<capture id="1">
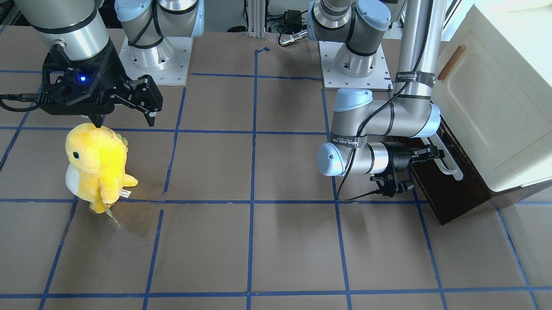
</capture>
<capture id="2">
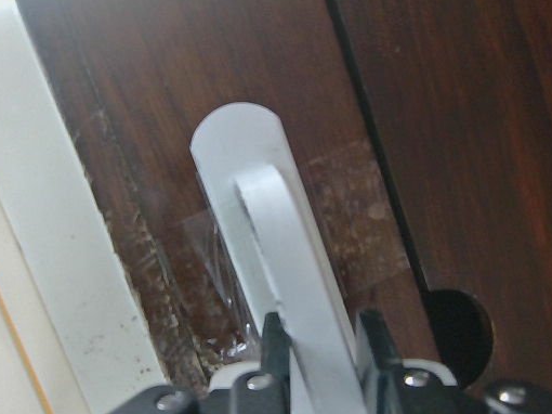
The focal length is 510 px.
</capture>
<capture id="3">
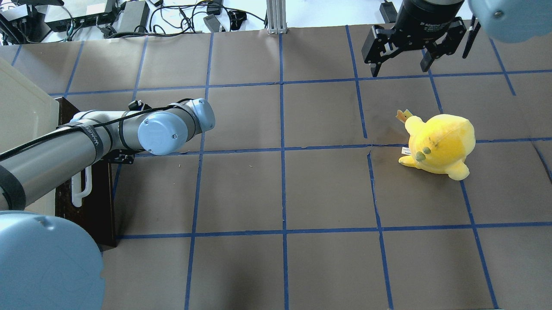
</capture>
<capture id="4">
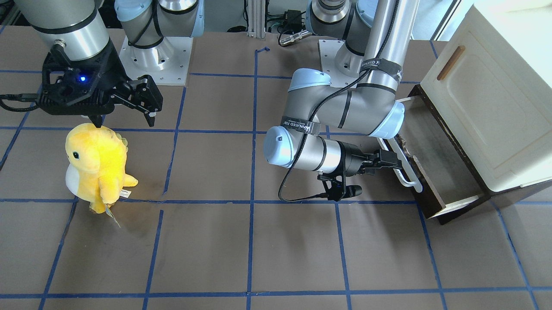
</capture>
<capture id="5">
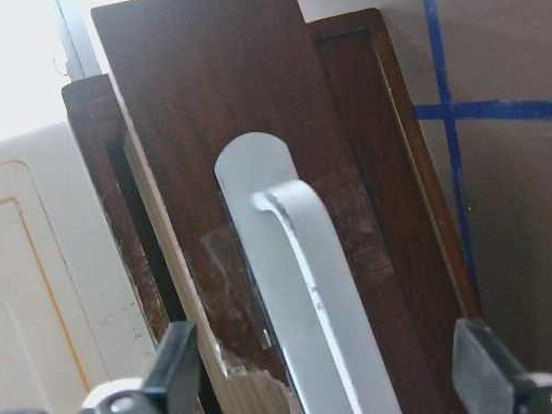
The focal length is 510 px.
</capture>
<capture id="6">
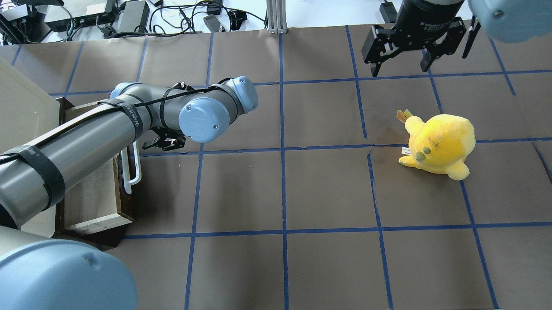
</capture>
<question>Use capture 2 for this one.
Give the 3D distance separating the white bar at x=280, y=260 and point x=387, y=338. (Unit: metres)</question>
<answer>0.035 metres.</answer>
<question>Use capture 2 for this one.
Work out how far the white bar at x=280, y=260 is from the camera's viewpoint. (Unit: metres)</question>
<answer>0.143 metres.</answer>
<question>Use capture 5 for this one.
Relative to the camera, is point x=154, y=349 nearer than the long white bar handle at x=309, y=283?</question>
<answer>No.</answer>
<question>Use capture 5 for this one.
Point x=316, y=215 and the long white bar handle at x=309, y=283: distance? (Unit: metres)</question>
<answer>0.021 metres.</answer>
